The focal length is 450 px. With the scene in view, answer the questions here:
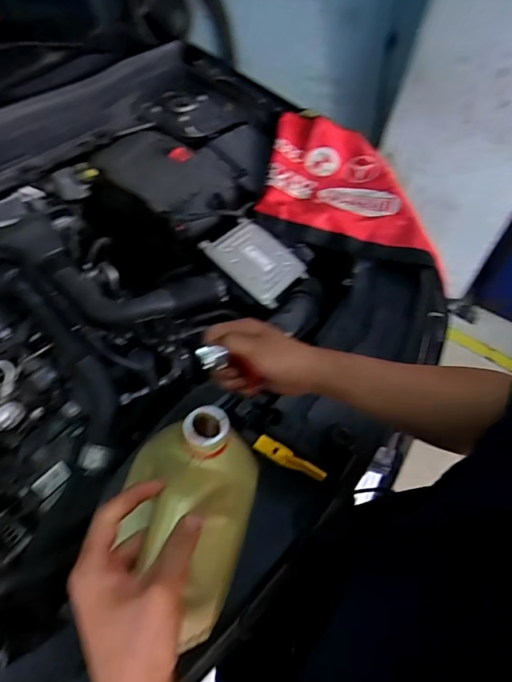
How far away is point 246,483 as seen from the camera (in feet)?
1.438

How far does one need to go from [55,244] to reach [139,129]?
44.8cm

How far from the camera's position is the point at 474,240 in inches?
76.60

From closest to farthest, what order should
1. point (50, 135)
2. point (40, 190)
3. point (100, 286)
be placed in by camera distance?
1. point (100, 286)
2. point (50, 135)
3. point (40, 190)

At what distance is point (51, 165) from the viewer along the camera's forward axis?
3.309ft

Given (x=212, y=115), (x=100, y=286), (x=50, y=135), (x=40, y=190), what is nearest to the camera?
(x=100, y=286)

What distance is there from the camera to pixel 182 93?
1.228 meters

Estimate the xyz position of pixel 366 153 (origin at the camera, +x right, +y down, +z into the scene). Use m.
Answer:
(0.277, -0.472, 1.125)

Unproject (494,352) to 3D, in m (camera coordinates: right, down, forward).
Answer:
(1.057, 0.050, 1.984)

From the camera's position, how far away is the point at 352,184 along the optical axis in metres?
1.134

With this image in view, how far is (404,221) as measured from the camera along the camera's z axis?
40.79 inches

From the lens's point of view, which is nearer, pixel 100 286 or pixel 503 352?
pixel 100 286

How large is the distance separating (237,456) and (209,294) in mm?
567

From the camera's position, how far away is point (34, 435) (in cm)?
77.3

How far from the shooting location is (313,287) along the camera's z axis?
3.402 feet

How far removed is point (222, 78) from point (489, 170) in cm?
114.0

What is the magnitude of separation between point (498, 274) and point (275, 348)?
1.851 m

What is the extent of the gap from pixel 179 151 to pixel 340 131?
0.405 metres

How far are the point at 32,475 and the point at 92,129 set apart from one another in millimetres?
792

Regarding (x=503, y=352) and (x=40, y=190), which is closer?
(x=40, y=190)

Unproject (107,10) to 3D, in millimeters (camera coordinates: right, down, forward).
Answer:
(-404, -898, 1216)

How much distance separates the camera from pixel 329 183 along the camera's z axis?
3.692 ft

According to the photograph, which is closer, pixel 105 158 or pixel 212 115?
pixel 105 158
